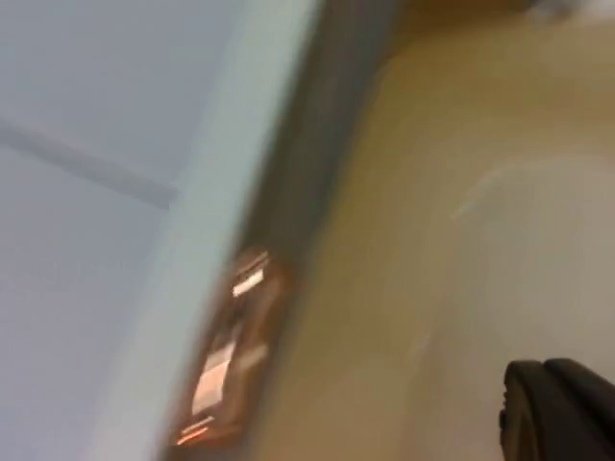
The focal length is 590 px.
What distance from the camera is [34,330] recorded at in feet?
1.286

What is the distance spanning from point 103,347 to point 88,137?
154 millimetres

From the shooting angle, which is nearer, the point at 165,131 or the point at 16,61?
the point at 16,61

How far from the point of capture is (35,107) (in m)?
0.339

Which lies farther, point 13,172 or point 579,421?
point 13,172

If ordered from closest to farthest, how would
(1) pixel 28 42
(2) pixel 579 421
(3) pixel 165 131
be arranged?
1. (2) pixel 579 421
2. (1) pixel 28 42
3. (3) pixel 165 131

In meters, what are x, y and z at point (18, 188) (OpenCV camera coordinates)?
(-0.173, -0.031, 0.352)

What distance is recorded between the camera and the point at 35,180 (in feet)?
1.166

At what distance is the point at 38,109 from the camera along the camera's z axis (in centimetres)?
34.0

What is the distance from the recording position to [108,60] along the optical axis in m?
0.351

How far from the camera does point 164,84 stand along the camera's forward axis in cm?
37.7

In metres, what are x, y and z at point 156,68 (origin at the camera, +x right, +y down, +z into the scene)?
(-0.097, -0.107, 0.369)

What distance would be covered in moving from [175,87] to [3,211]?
128 millimetres

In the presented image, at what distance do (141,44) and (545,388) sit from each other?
0.325 m

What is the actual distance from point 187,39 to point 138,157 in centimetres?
8.1

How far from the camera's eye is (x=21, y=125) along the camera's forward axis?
338 millimetres

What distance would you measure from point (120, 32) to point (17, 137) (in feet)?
0.279

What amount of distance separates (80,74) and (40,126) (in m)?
0.038

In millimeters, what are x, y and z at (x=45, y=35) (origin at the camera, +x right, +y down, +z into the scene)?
(-146, -113, 327)

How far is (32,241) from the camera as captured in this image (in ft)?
1.210

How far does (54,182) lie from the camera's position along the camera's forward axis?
363mm

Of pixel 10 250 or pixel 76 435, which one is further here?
pixel 76 435

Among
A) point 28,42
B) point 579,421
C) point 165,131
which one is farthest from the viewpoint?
point 165,131
